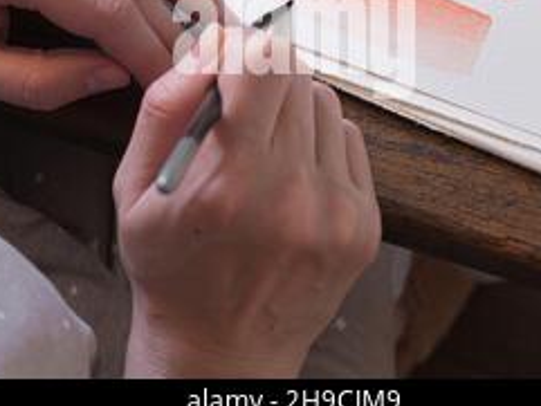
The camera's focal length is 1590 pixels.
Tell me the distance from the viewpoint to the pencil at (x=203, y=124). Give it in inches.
23.3
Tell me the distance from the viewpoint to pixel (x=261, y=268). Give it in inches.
24.5
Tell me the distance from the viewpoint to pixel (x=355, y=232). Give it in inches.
24.7
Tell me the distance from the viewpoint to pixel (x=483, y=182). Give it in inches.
26.7
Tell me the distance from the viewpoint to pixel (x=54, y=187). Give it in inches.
31.0
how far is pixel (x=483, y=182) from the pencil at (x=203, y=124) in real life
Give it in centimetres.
14.5
